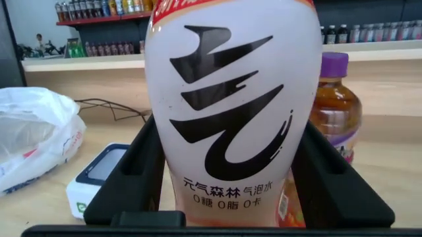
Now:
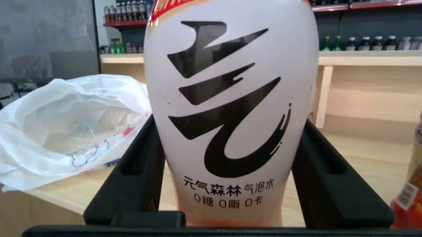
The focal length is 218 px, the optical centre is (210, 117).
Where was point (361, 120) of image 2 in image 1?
hidden
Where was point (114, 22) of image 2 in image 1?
[68, 20]
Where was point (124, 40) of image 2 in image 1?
[83, 40]
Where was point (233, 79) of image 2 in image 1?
moved
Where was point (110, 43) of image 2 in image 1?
[67, 44]
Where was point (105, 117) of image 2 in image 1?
[26, 132]
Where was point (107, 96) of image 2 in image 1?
[20, 111]
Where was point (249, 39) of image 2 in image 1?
moved
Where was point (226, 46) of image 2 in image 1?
moved
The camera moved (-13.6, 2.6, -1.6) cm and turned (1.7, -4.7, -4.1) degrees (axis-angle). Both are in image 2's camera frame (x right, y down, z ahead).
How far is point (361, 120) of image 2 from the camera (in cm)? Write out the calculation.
Match in image 1: hidden, so can't triangulate
Estimated depth ≈ 57.0 cm
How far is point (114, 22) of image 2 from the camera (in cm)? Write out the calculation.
Match in image 1: (68, 20)
Lens distortion: small
With the camera's turn undone = (68, 20) rotated by (-1.7, 4.7, 4.1) degrees = (100, 23)
Shift in x = 100 - 114 = -14 px
Pixels from centre = 100 - 210 = -110 px
Depth = (focal length × move right - pixels from centre × move ahead) / shift = (218 × (-13.6) - (-110) × (-1.6)) / (-14) = (-2964.8 - 176) / (-14) = -3140.8 / (-14) = 224.3 cm
